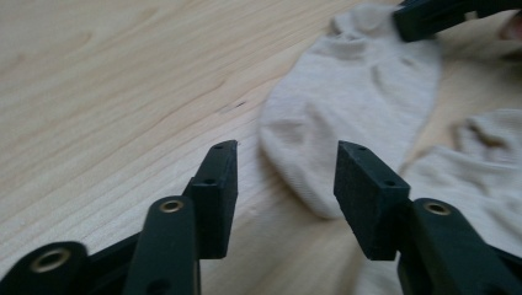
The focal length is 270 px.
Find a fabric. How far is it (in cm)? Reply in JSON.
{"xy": [353, 95], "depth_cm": 16.4}
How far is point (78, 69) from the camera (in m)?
0.168
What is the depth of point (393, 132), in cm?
15.3
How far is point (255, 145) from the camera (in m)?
0.147
